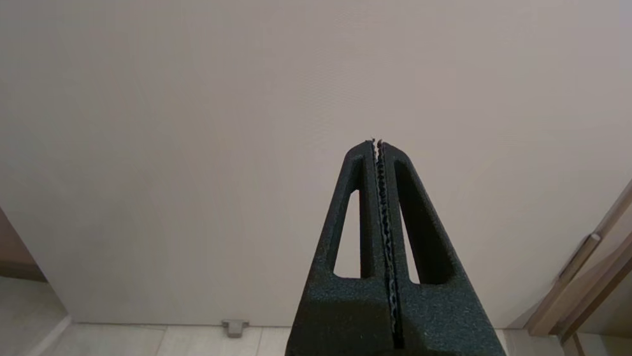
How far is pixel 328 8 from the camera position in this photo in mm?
458

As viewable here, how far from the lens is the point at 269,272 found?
2.591 ft

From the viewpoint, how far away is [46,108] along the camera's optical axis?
0.591 metres

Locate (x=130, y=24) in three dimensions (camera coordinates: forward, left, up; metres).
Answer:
(0.494, 0.219, 0.182)

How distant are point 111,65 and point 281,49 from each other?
225 mm

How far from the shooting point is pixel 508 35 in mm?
456

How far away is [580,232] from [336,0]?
1.814 ft

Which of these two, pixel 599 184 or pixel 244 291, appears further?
pixel 244 291

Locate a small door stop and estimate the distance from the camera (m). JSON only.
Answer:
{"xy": [235, 328], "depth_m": 0.879}

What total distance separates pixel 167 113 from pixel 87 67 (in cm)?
11.1

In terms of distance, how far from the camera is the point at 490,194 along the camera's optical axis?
619 millimetres

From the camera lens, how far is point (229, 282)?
813 mm

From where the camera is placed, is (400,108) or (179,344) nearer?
(400,108)

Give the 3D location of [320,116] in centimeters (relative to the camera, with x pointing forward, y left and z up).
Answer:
(55.6, -0.7, 8.3)

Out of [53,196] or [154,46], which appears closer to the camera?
[154,46]

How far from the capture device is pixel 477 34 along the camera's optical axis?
1.505ft

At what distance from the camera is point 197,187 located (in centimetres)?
66.9
